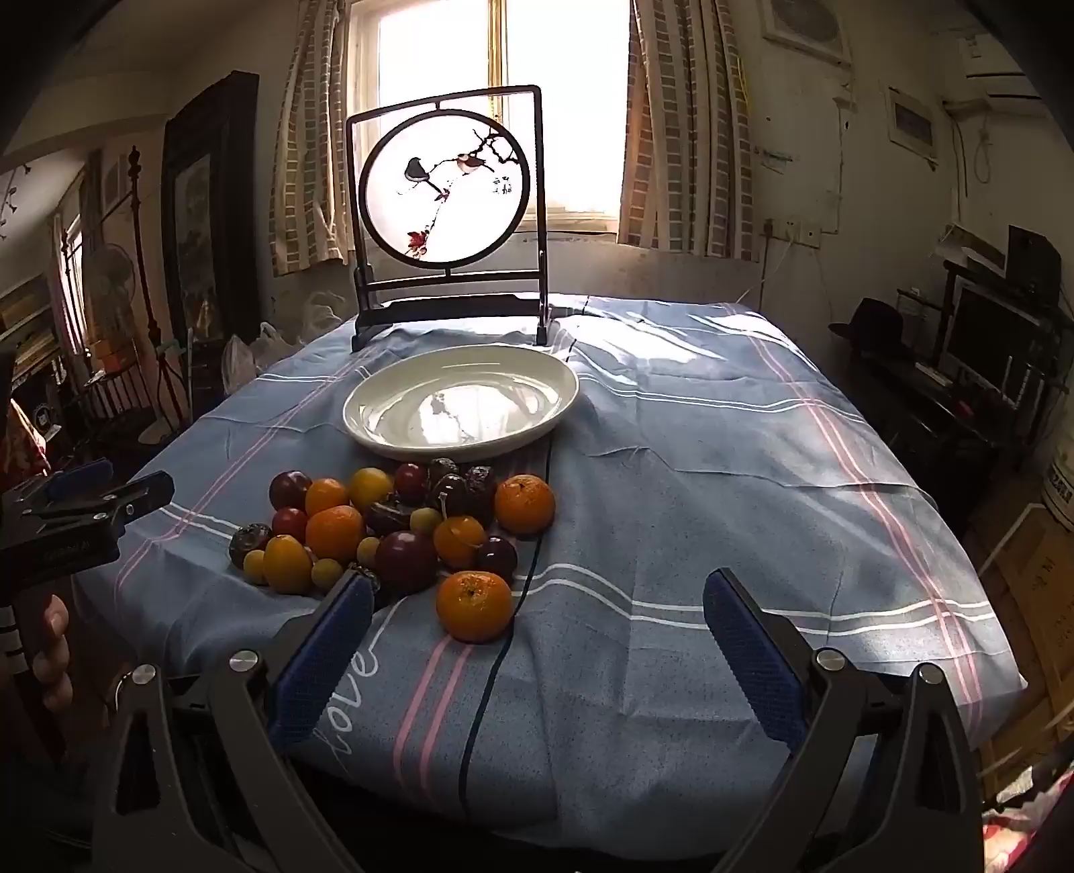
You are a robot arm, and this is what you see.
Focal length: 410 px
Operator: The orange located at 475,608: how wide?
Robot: Looks like 4.3 cm.
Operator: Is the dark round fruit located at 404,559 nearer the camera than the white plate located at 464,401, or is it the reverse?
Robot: Pretty sure it's the dark round fruit.
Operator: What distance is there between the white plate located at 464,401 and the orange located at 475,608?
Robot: I'd say 29.8 cm.
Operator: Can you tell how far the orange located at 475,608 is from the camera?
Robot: Looks like 20.8 cm.
